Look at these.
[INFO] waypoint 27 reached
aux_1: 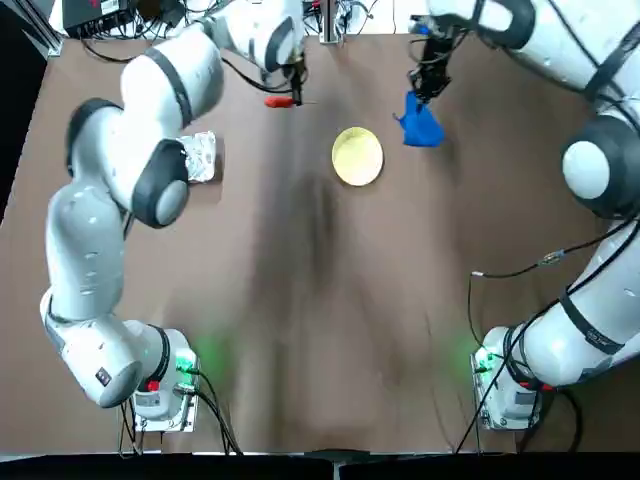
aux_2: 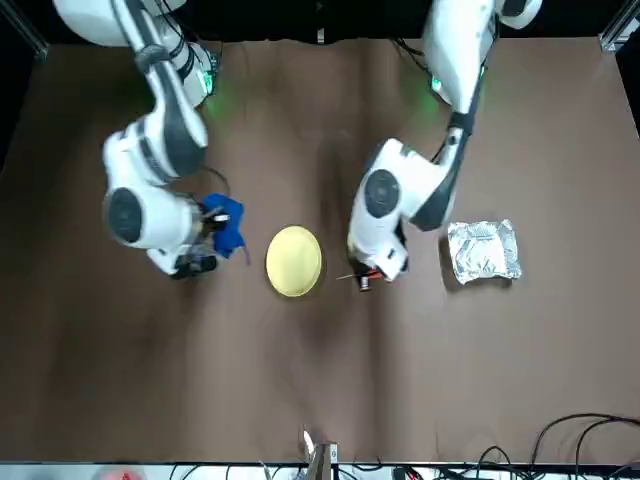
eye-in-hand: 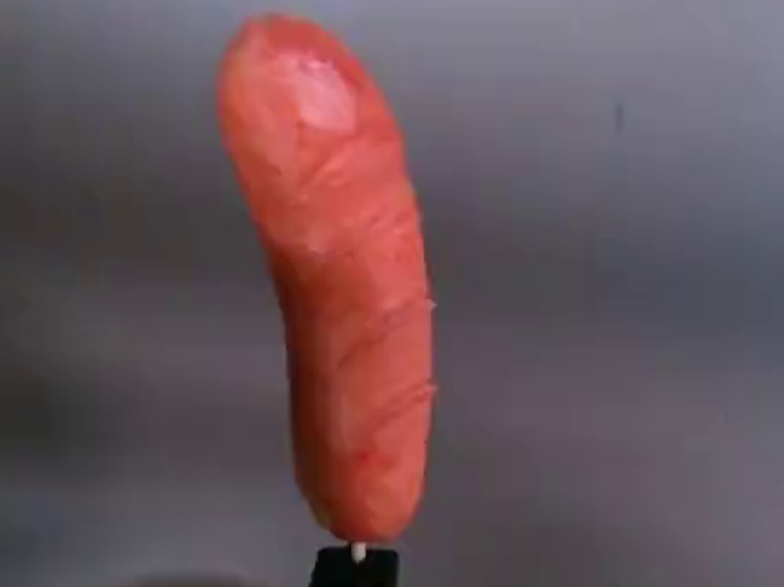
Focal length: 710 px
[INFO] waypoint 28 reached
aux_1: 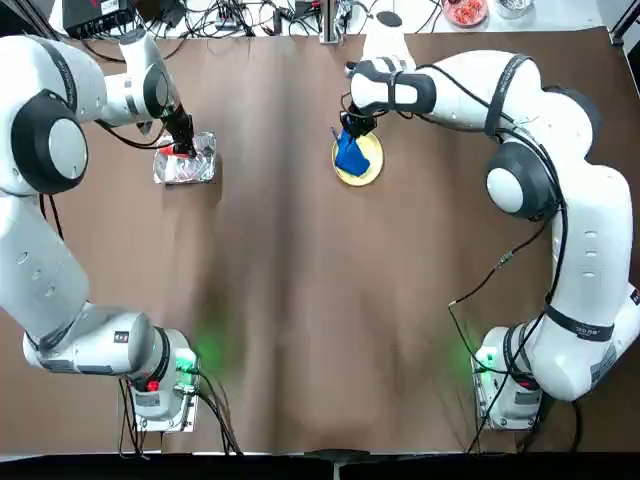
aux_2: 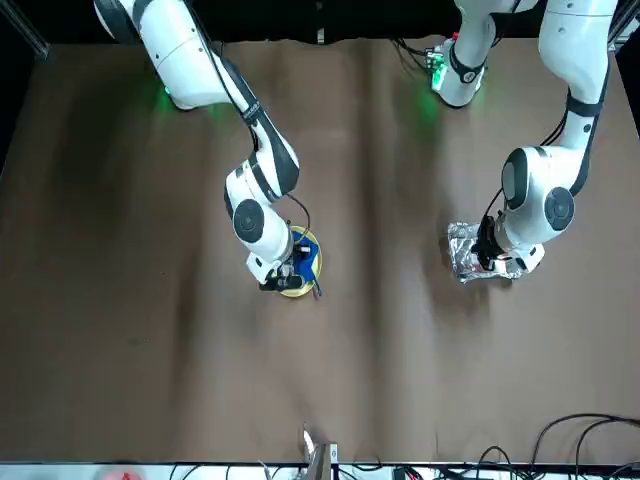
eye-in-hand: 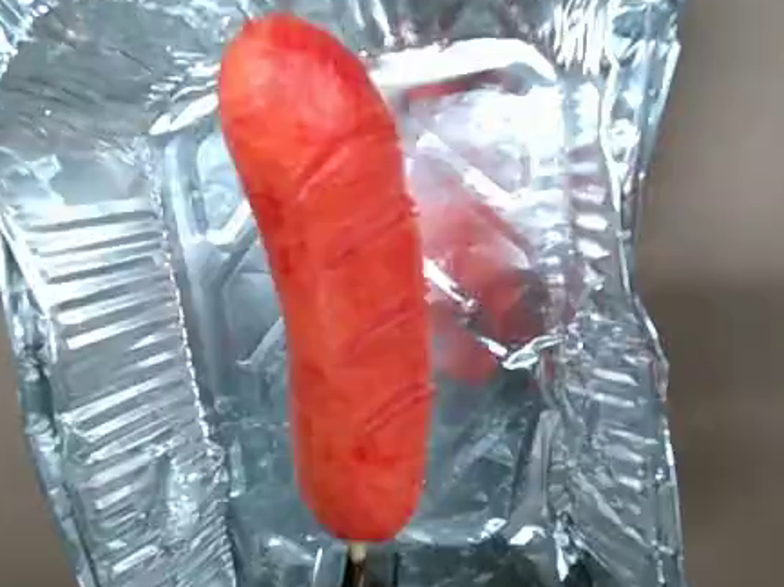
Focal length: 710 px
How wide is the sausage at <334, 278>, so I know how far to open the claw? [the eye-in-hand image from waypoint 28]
24 mm
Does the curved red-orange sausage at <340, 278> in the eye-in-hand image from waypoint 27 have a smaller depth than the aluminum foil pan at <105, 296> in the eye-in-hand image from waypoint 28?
yep
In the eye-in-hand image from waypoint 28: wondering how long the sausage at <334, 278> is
87 mm
